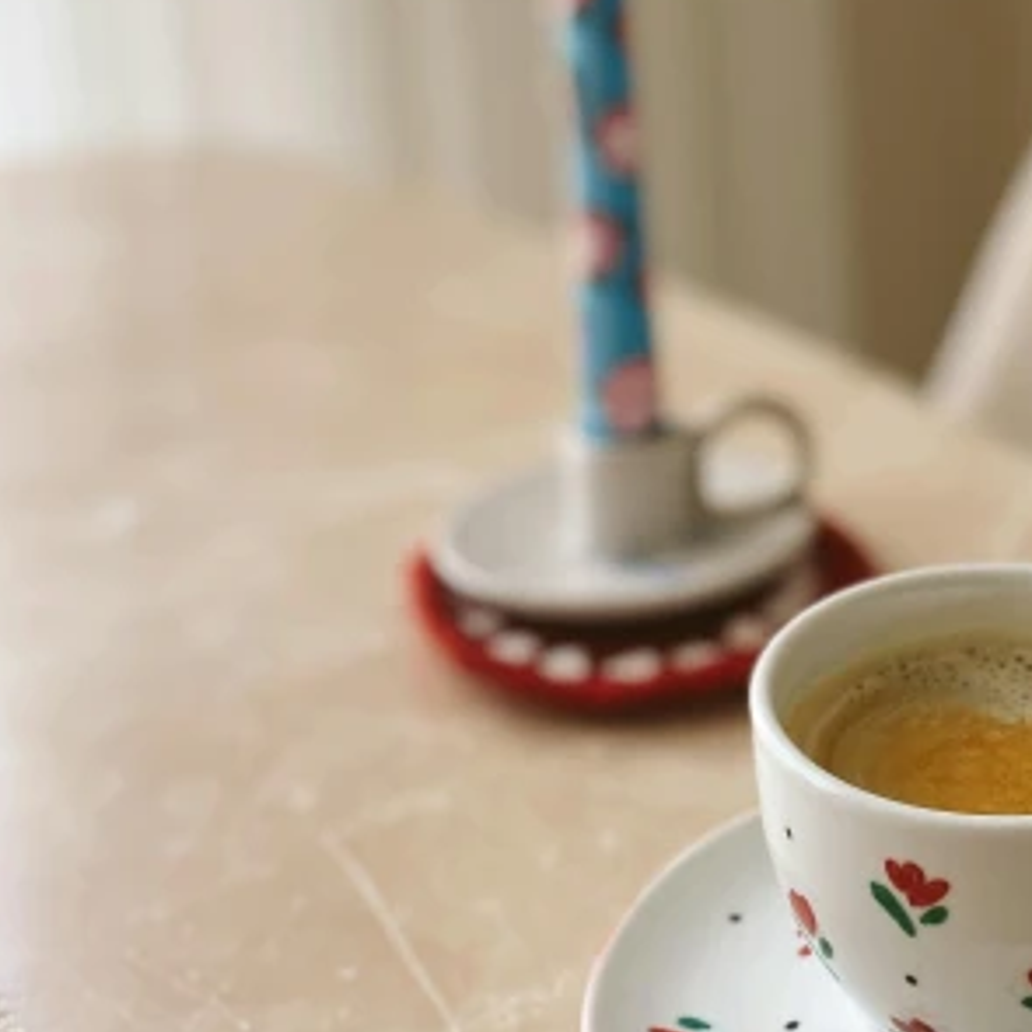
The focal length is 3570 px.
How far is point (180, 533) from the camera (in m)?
0.954
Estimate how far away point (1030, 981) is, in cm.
63.9
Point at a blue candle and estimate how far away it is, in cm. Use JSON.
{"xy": [599, 26], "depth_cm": 84.9}
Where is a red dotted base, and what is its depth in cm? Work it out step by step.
Location: (627, 641)
Edges: (449, 659), (869, 578)
Apparent span = sqrt((869 - 449)^2 + (659 - 578)^2) = 428 px
Actual span: about 10.2 cm
Distance from the camera = focal length * actual span / apparent span = 3570 * 10.2 / 428 = 85.1 cm
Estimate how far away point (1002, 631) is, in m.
0.720
